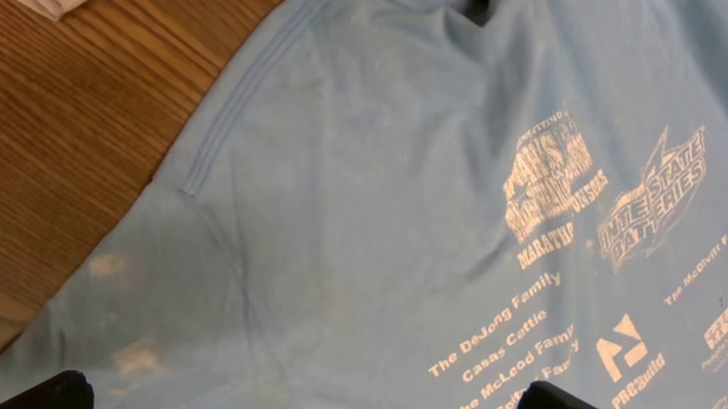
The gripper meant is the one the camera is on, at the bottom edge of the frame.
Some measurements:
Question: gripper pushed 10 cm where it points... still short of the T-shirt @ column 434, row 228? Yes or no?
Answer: Yes.

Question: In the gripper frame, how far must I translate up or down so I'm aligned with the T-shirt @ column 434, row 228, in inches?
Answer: 1.7 in down.

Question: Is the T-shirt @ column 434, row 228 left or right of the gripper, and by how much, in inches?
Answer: 3.0 in to the right.

